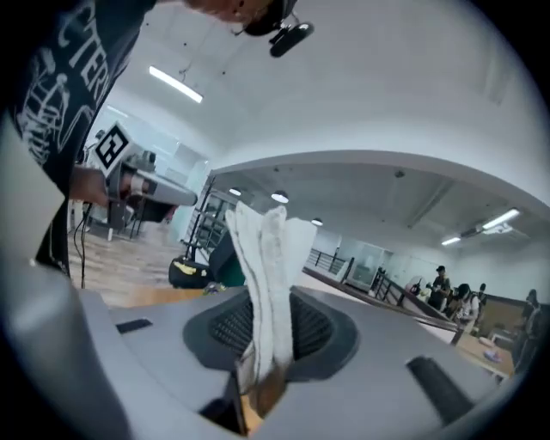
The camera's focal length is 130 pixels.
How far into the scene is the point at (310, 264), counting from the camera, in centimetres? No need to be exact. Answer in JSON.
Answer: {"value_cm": 695}
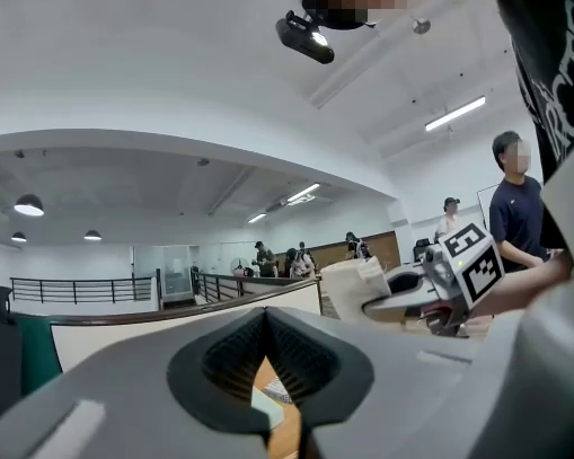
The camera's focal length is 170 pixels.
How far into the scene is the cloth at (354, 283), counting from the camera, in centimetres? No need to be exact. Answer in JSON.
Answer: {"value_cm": 21}
